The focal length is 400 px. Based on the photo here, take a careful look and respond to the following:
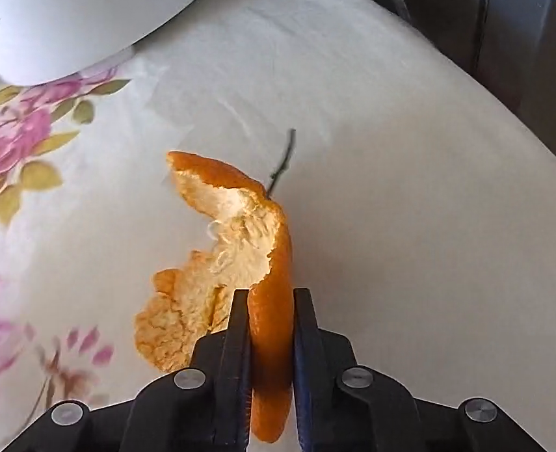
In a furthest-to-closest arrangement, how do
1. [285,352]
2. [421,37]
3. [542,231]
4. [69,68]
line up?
1. [69,68]
2. [421,37]
3. [542,231]
4. [285,352]

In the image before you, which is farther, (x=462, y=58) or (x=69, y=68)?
(x=462, y=58)

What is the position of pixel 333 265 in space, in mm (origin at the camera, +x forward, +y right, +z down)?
(144, 20, 14)

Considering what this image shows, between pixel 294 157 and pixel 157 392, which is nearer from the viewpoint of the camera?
pixel 157 392

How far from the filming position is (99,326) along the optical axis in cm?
15.3

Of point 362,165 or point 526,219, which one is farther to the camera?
point 362,165

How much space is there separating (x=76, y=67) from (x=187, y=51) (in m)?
0.08

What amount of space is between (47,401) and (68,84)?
206 mm

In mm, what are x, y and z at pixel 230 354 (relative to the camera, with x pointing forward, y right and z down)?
(92, -11, 31)

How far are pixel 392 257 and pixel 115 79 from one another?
19.8 centimetres

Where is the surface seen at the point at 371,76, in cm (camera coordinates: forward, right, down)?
(18.3, 4.6, -7.3)

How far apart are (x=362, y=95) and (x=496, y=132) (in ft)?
0.21

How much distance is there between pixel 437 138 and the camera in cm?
15.9

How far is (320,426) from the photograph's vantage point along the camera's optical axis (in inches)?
2.81

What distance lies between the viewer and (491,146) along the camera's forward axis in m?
0.15

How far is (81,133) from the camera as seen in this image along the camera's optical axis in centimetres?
21.1

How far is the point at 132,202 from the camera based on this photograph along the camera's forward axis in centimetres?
17.9

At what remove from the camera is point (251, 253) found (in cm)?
12.8

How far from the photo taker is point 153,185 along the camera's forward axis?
0.18m

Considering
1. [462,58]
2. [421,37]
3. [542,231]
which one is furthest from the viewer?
[462,58]

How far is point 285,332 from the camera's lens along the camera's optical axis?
101 mm

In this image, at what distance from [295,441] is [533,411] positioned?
81 mm

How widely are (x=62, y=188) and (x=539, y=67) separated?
0.35m
